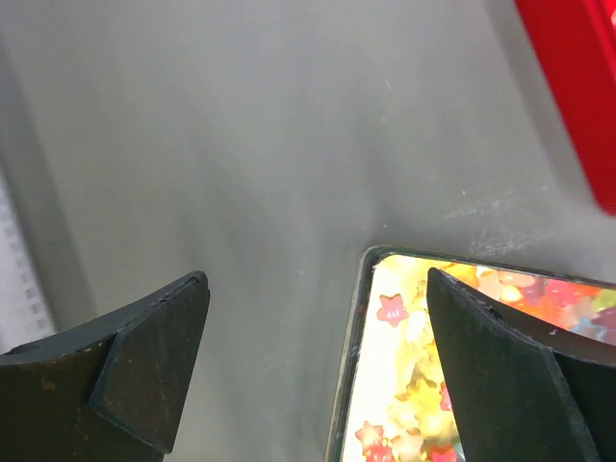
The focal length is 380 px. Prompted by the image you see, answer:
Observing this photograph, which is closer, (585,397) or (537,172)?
(585,397)

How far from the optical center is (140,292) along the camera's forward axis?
26.1 centimetres

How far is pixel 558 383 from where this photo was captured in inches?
2.62

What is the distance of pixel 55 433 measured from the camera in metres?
0.066

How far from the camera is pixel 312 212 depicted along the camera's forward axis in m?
0.257

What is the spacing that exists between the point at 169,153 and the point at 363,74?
0.467 feet

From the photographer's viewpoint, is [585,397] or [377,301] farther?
[377,301]

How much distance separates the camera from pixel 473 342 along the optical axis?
10.4 centimetres

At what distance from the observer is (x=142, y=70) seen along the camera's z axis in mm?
256

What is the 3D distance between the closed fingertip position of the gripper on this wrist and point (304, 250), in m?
0.109

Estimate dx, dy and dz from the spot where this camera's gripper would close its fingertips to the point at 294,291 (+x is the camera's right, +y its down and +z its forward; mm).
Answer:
(-14, 22, 110)

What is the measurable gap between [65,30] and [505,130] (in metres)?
0.308

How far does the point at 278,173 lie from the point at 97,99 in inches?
5.34

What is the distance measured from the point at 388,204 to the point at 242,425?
186 mm

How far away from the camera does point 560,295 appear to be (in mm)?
235

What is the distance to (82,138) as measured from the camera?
0.258 metres

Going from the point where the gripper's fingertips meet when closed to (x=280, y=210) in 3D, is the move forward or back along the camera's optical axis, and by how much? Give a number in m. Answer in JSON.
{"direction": "forward", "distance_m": 0.108}

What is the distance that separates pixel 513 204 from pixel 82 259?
30.0cm

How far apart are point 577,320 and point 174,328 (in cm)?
24.1

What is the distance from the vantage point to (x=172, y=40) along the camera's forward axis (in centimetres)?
25.5

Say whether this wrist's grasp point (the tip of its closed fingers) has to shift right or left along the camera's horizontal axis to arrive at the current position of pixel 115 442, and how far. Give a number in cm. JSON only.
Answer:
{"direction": "left", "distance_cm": 4.5}

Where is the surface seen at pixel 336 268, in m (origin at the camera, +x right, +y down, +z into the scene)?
(0.016, 0.025, 0.258)

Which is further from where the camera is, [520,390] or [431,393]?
[431,393]

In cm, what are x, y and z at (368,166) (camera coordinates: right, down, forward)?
(3.7, -4.4, 25.5)

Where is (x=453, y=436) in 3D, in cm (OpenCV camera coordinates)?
(9.5, 13.9, 25.2)
